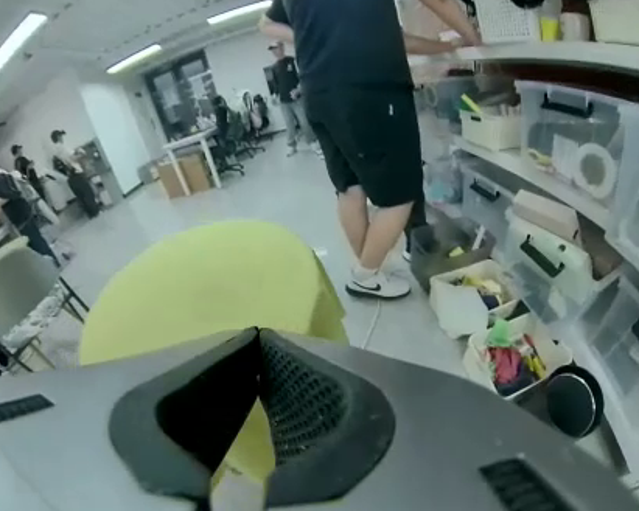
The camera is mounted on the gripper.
Ranking point column 454, row 306 and point column 137, row 205 by distance from the camera, which comes out farther?
Answer:
My answer is point column 137, row 205.
Am I right that point column 218, row 151 is closer to the camera than point column 123, row 187, or not?
Answer:
yep
I want to know how far point column 238, row 202 is from the camera.
Answer:
Around 2.32 m.
Could you estimate how far point column 112, row 20 is from the camera?
Answer:
1.41 m or so.
depth from camera for point column 434, row 84
Answer:
It's about 1.00 m away.
Based on this photo, what's the distance between point column 454, row 306 and point column 434, row 84?
Answer:
That's roughly 1.05 m.
